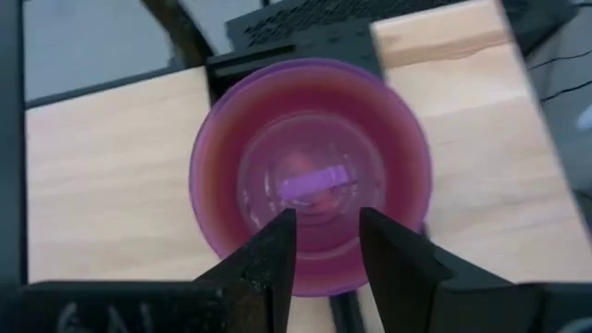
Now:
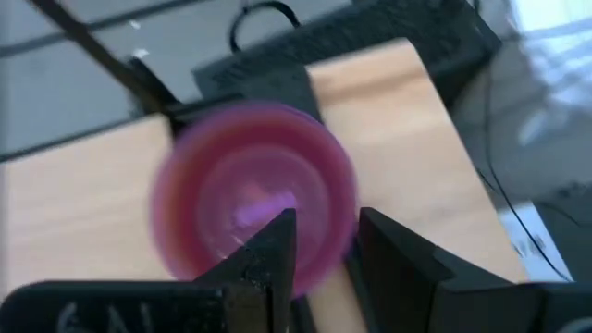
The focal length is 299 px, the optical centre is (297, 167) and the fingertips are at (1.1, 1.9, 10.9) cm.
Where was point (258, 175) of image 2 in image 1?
[307, 144]
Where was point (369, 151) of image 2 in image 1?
[435, 122]
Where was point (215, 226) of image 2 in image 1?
[256, 198]
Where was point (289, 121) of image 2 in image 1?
[348, 83]
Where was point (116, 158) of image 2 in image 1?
[151, 113]
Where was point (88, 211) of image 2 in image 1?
[121, 168]
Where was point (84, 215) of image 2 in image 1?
[116, 173]
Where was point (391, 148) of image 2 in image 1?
[461, 122]
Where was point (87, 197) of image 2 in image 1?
[119, 153]
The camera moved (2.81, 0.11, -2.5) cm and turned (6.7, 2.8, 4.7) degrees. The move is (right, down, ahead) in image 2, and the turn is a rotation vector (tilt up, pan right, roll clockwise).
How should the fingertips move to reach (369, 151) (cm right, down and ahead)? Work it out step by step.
Match in image 1: (435, 122)
Lens distortion: small
Corrected for the turn = (435, 122) rotated by (-6.7, -2.8, -4.7) degrees = (413, 148)
Disparity in x = 413 − 369 = 44 px
Pixels from centre = 413 − 297 = 116 px
Depth = (focal length × move right − pixels from centre × move ahead) / disparity = (299 × 2.81 − 116 × (-2.5)) / 44 = (840.19 − (-290)) / 44 = 1130.19 / 44 = 25.7 cm
Right of the camera = (x − centre x) × depth / focal length = (369 − 297) × 25.7 / 299 = 6.2 cm
Down from the camera = (y − centre y) × depth / focal length = (151 − 167) × 25.7 / 299 = -1.4 cm
Offset = (right, down, depth) − fingertips = (6.2, -1.4, 25.7) − (1.1, 1.9, 10.9) = (5.1, -3.3, 14.8) cm
Is that point where the fingertips would close? no
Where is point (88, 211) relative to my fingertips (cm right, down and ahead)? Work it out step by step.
Match in image 1: (121, 168)
Lens distortion: small, but the parallax is too slight for a reliable depth
Estimated depth ≈ 21.4 cm
Right of the camera ≈ -15.2 cm
Down from the camera ≈ 3.2 cm
Offset = (right, down, depth) − fingertips = (-15.2, 3.2, 21.4) − (1.1, 1.9, 10.9) = (-16.3, 1.3, 10.5) cm
Is that point where the fingertips would close? no
